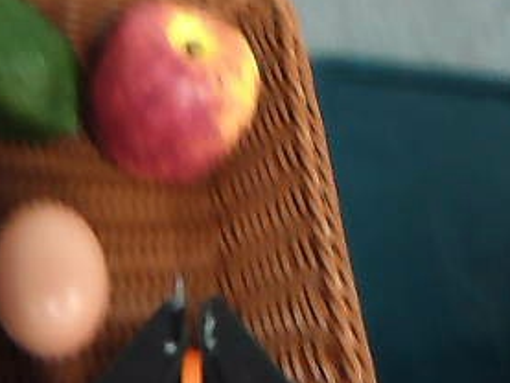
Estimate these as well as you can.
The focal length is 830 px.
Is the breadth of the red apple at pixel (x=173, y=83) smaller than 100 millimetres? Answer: yes
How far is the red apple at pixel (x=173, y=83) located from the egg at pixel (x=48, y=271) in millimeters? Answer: 87 millimetres
